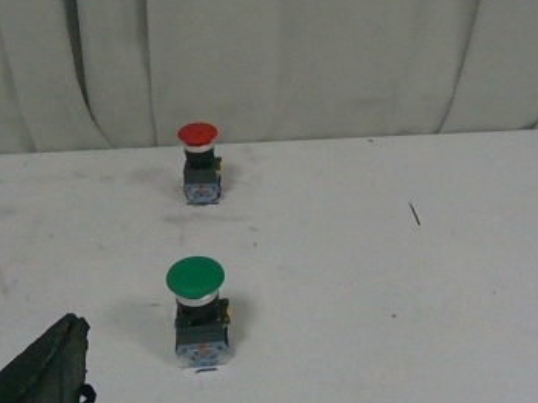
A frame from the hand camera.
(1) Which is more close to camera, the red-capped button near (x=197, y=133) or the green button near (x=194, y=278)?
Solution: green button
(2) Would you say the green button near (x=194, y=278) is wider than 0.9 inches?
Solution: Yes
